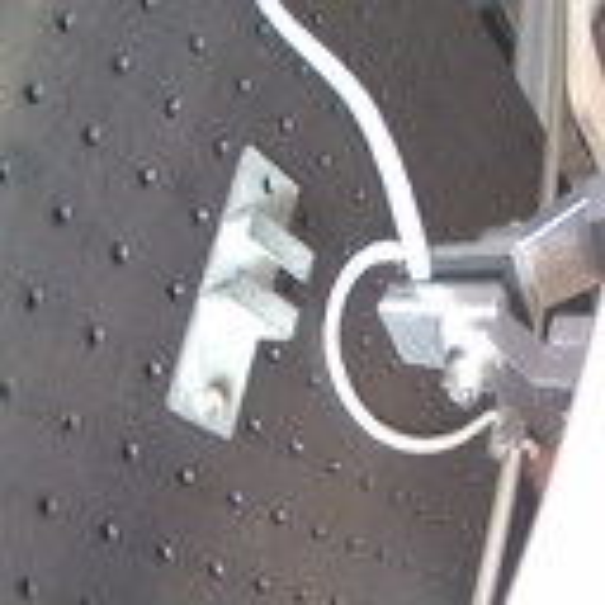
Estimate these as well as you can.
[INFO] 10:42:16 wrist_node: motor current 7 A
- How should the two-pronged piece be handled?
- Check whether it is screwed down before pulling on it, as there seems to be a screw at one end.
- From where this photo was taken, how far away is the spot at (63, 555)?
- 16.2 centimeters.
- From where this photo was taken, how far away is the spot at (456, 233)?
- 30.1 centimeters.
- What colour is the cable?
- The cable is white.
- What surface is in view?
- It is a dark, flat board with a regular grid of small holes.
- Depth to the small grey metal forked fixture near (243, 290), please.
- 17.8 centimeters.
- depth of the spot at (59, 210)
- 16.4 centimeters.
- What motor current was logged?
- 7 A
